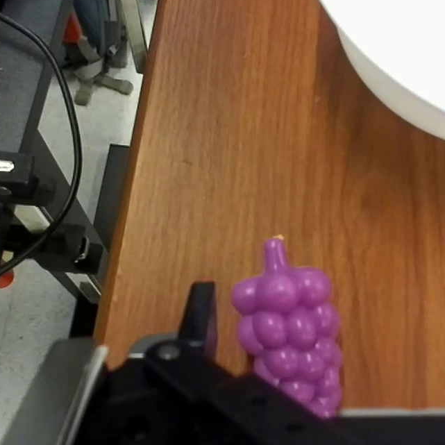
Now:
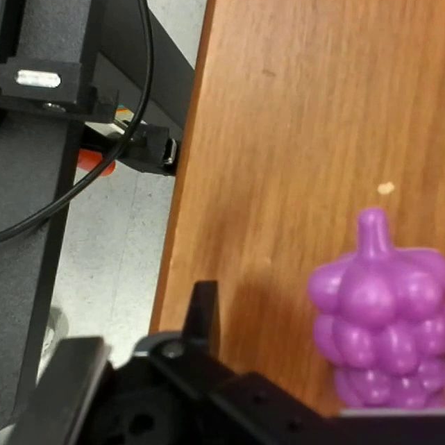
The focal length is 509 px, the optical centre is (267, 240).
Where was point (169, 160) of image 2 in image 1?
[83, 256]
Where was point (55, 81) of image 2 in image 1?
[10, 166]
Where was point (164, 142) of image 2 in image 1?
[80, 239]
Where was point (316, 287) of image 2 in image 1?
[238, 295]
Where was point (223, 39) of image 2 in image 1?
[151, 140]
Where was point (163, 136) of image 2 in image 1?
[79, 234]
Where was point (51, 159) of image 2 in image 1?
out of view
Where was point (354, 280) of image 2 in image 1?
[266, 282]
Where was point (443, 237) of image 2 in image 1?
[321, 271]
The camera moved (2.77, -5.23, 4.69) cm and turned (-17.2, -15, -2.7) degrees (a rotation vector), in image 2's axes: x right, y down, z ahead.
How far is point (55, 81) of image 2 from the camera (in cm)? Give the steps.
Same point in image 1: (10, 166)
Lens distortion: small
Without the rotation = (10, 166) rotated by (17.2, 15, 2.7) degrees = (153, 3)
Disparity in x = 153 - 55 = 98 px
Pixels from centre = 153 - 267 = -114 px
Depth = (focal length * move right - pixels from centre * move ahead) / disparity = (509 * 2.77 - (-114) * 4.69) / 98 = (1409.93 - (-534.66)) / 98 = 1944.59 / 98 = 19.8 cm
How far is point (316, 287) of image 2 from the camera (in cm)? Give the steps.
Same point in image 1: (238, 295)
Lens distortion: small
Without the rotation = (238, 295) rotated by (17.2, 15, 2.7) degrees = (375, 141)
Disparity in y = 141 - 287 = -146 px
Pixels from centre = 141 - 240 = -99 px
Depth = (focal length * move down - pixels from centre * move ahead) / disparity = (509 * (-5.23) - (-99) * 4.69) / (-146) = (-2662.07 - (-464.31)) / (-146) = -2197.76 / (-146) = 15.1 cm
